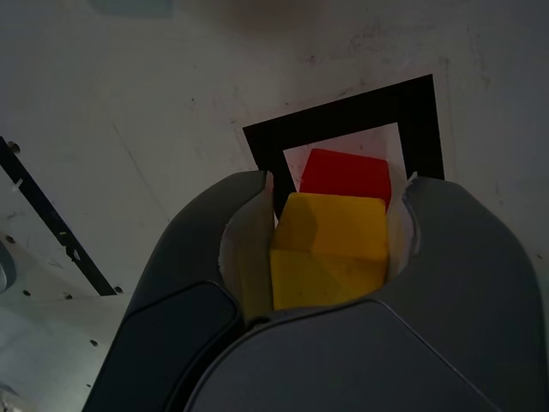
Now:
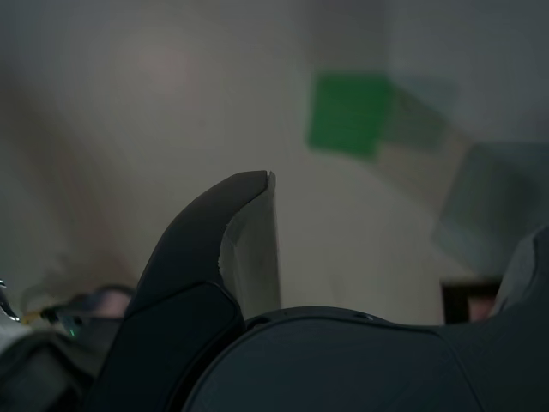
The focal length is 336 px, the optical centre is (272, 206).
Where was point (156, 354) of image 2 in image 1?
on the gripper
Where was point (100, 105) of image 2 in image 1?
out of view
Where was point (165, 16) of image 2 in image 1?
out of view
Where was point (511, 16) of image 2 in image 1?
out of view
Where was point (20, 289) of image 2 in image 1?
out of view
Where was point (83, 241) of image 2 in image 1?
out of view
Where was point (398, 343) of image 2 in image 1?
on the gripper
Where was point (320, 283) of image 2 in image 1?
[112, 145]
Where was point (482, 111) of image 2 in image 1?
out of view
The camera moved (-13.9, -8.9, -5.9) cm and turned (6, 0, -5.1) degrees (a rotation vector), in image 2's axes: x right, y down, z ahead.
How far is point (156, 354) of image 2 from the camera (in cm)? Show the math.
Same point in image 1: it moves with the camera, so can't triangulate
Estimated depth ≈ 6.1 cm
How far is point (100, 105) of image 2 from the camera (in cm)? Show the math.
Same point in image 1: out of view, so can't triangulate
Estimated depth ≈ 26.0 cm
